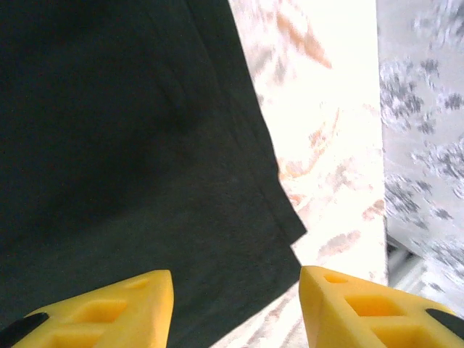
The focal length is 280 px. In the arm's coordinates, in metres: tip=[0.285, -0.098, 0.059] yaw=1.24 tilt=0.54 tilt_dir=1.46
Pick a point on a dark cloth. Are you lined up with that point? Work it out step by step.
Dark cloth: pixel (139, 168)
Spot straight below the gripper: (182, 221)
Error right in the picture ≈ -0.016 m
Error up in the picture ≈ 0.029 m
Picture right, in the arm's axes = (cos(yaw), sin(yaw)) = (cos(1.24), sin(1.24)) = (0.325, 0.946)
Picture up, in the arm's axes = (-sin(yaw), cos(yaw)) = (-0.946, 0.325)
Move = error right × picture right + error up × picture up = -0.016 × (0.325, 0.946) + 0.029 × (-0.946, 0.325) = (-0.033, -0.006) m
Target = tip + move = (0.285, -0.098) + (-0.033, -0.006) = (0.252, -0.104) m
Length of the move = √((-0.033)² + (-0.006)²) = 0.034 m
Lined up (within 0.02 m)? 0.034 ≥ 0.02, so no
